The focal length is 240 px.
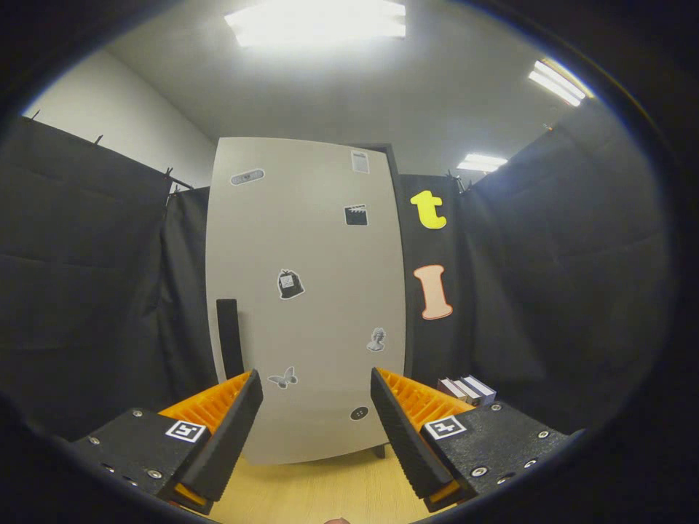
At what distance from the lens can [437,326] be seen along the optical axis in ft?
3.686

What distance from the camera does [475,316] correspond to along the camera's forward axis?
108.5 cm

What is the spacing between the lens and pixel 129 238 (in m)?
0.764

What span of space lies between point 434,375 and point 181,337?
4.185ft

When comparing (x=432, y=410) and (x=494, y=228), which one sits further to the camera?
(x=494, y=228)

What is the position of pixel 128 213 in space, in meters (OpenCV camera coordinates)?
(-1.053, -0.294, 0.761)

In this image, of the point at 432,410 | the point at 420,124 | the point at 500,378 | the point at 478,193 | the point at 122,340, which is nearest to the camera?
the point at 432,410

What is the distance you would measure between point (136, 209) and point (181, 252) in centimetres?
38.0

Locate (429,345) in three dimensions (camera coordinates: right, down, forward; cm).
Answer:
(42.1, 47.5, 109.9)

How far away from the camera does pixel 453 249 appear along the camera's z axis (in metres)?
1.237

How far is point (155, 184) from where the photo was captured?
3.126 ft

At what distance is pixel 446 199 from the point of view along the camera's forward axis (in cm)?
133.4

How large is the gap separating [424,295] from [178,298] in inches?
48.30

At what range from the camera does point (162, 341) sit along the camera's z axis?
0.811 meters

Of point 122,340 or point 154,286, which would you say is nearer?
point 122,340

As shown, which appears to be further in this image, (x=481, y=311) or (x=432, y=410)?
(x=481, y=311)

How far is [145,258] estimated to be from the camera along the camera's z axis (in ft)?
2.830

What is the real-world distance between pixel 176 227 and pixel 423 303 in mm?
1393

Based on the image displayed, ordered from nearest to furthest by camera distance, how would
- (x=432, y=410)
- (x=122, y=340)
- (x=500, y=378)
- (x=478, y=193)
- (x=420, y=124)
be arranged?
1. (x=432, y=410)
2. (x=122, y=340)
3. (x=500, y=378)
4. (x=478, y=193)
5. (x=420, y=124)

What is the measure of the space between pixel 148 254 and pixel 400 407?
129.6cm

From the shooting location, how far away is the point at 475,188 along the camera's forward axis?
1.176 metres

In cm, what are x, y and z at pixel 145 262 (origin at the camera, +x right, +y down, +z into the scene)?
(-98.9, -1.1, 85.9)

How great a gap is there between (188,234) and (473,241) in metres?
1.544
